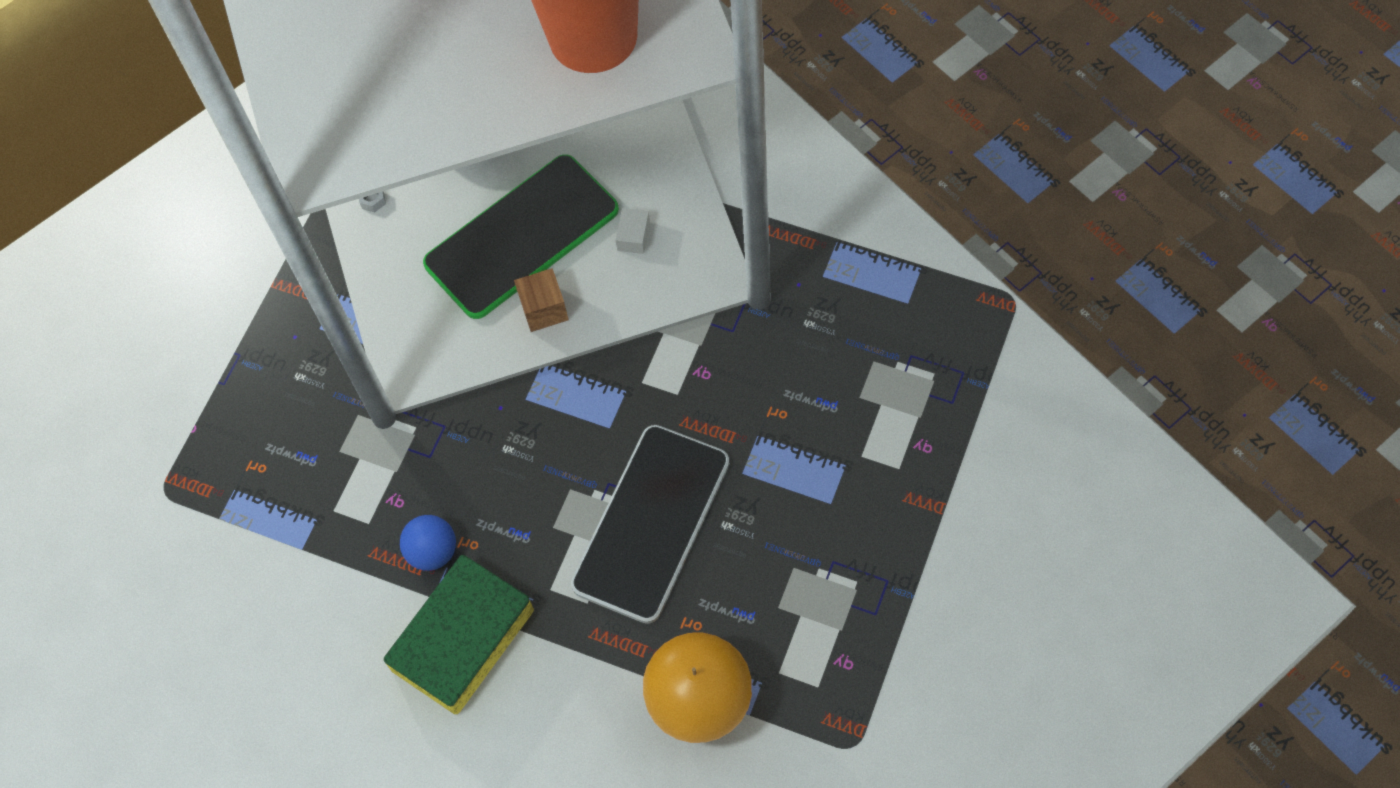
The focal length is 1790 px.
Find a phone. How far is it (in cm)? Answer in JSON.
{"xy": [650, 524], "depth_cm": 129.4}
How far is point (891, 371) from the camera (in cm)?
134.5
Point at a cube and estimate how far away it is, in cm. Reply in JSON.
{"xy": [541, 300], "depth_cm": 134.4}
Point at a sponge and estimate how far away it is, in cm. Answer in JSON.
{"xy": [459, 634], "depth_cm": 124.5}
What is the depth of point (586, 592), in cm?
127.5
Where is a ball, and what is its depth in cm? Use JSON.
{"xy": [427, 542], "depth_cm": 126.4}
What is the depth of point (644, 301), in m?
1.374
